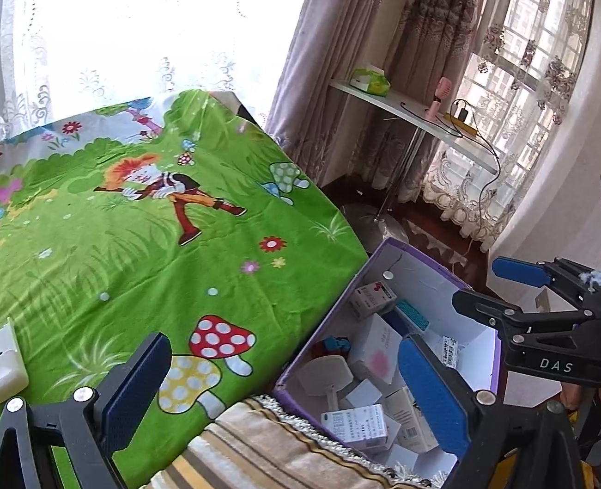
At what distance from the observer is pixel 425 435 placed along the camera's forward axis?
0.268 metres

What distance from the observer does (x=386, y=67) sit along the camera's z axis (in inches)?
50.31

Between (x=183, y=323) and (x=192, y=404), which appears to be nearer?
(x=192, y=404)

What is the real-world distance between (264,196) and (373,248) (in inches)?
41.98

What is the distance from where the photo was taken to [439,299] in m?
0.429

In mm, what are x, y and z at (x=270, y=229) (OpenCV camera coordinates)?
(-40, -21, 383)

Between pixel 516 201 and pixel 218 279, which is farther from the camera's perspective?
pixel 516 201

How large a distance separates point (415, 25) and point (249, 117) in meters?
1.315

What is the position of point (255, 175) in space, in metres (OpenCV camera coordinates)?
(-0.070, -0.109, 0.436)

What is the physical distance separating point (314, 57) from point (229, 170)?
25.14 inches

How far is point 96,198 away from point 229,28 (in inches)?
26.21

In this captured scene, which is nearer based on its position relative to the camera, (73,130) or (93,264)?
(93,264)

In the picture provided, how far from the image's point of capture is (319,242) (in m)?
0.381

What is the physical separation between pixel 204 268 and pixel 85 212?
20.8 centimetres

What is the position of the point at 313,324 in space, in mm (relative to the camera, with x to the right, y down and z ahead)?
(14, 85, 295)

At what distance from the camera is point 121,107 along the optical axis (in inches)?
19.89

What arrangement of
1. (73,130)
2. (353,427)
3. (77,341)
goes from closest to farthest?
(77,341), (353,427), (73,130)

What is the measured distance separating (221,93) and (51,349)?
0.467 m

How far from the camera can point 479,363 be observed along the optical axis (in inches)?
13.60

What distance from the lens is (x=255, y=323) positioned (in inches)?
10.86

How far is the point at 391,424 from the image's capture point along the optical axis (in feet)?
0.926

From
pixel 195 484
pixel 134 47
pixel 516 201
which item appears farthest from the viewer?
pixel 516 201

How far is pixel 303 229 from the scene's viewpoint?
1.277ft
